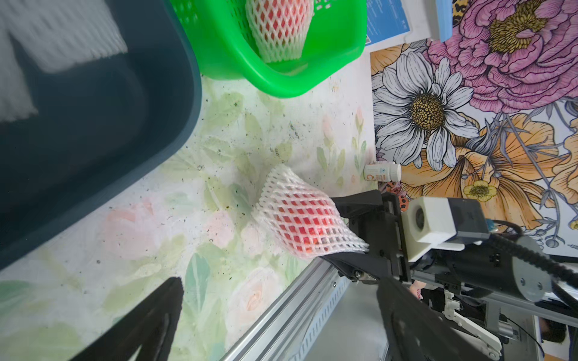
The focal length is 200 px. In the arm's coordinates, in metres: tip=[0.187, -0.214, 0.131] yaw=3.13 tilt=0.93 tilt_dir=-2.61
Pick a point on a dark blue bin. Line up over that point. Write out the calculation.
Dark blue bin: pixel (119, 108)
Going straight down, the gripper lands at: (174, 232)
Gap right in the picture ≈ -0.037 m
Gap up in the picture ≈ 0.094 m
Picture right, in the arm's axes = (cos(yaw), sin(yaw)) = (cos(3.13), sin(3.13)) = (-1.000, 0.012)
Picture up, in the arm's axes = (-sin(yaw), cos(yaw)) = (-0.012, -1.000)
Move = gap right · picture right + gap up · picture up = -0.037 · (-1.000, 0.012) + 0.094 · (-0.012, -1.000) = (0.036, -0.094) m
New position = tip + move = (0.187, -0.214) + (0.036, -0.094) = (0.223, -0.308) m
Length of the move = √(0.036² + (-0.094)²) = 0.101 m
Already lined up (within 0.02 m)? 0.101 ≥ 0.02, so no
